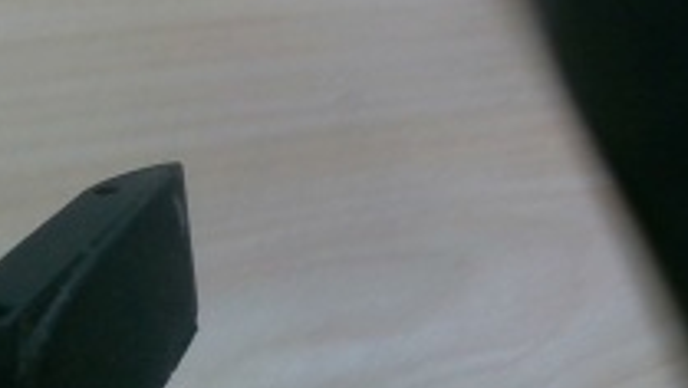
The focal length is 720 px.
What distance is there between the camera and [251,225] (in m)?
0.17

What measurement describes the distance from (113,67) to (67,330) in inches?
4.91

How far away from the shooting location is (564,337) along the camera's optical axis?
0.15 meters

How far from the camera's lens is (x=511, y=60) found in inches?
7.53

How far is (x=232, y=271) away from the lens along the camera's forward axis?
16.0 cm

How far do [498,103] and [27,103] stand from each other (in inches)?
4.58

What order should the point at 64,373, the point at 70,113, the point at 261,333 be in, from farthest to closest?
the point at 70,113
the point at 261,333
the point at 64,373

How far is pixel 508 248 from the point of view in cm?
16.5

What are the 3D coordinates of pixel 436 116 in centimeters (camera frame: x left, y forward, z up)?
(-2.4, 18.2, 2.0)

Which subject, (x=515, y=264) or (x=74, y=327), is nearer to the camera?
(x=74, y=327)

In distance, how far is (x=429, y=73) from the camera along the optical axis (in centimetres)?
18.8

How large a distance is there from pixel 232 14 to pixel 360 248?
2.98 inches

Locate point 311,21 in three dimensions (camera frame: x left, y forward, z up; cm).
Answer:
(0.9, 19.5, 4.7)

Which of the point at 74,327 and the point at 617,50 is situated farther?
the point at 617,50

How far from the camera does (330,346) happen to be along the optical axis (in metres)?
0.15

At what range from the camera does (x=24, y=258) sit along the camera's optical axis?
0.08 m

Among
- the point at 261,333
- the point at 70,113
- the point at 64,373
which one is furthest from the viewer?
the point at 70,113

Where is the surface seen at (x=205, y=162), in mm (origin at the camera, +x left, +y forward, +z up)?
(32, 173, 8)

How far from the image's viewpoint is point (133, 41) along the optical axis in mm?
189

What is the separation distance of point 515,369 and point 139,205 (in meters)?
0.10

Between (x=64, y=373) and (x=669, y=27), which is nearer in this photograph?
(x=64, y=373)

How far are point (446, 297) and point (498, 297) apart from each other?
1.2cm

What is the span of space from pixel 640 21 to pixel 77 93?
14.9cm
